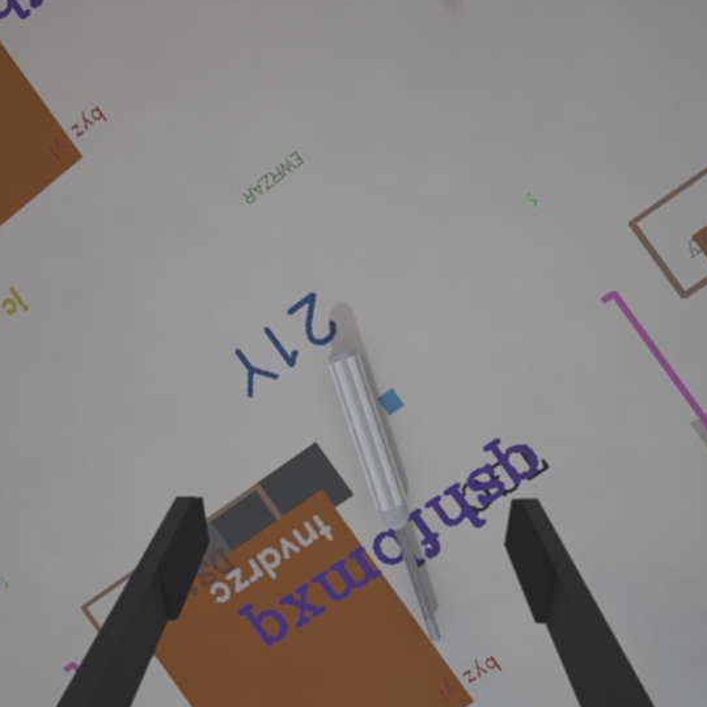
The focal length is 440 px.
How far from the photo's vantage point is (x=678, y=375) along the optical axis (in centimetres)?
17.6

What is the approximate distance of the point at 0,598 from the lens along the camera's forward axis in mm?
207

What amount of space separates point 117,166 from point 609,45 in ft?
0.68

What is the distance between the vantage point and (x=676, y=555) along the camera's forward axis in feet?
0.59

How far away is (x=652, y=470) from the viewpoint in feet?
0.59

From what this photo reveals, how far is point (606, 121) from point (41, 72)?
23.8 cm

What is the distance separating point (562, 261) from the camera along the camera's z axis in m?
0.18

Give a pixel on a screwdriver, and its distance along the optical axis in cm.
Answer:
(377,462), 17.6 cm

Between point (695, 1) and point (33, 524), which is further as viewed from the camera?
point (33, 524)

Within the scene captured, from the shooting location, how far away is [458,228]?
0.18 m

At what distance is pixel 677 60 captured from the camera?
16.9cm

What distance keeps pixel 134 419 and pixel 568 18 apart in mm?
244

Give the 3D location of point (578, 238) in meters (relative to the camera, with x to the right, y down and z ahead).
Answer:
(0.090, -0.046, 0.176)

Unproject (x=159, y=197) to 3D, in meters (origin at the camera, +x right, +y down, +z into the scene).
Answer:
(-0.084, -0.067, 0.190)

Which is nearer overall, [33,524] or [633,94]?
[633,94]

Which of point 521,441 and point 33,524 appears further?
point 33,524

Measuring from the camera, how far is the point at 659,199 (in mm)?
173

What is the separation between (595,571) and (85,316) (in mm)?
245
